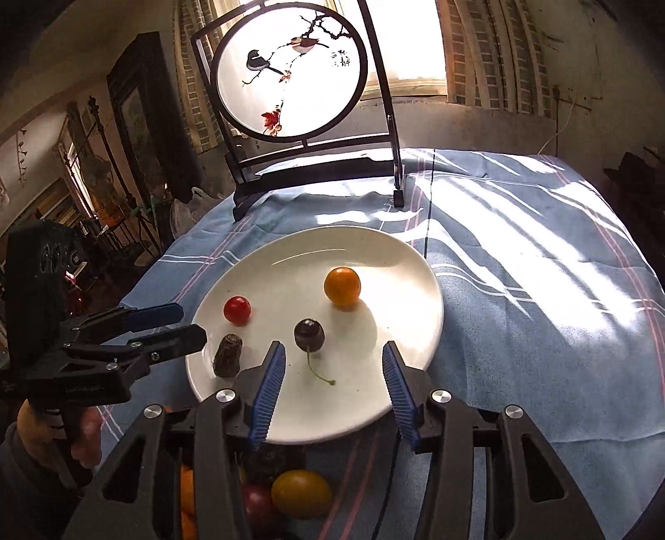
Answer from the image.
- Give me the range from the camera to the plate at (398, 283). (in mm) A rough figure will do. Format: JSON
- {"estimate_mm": 255}
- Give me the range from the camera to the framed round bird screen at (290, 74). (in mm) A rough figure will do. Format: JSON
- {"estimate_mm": 347}
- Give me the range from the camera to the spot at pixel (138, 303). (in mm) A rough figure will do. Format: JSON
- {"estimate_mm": 368}
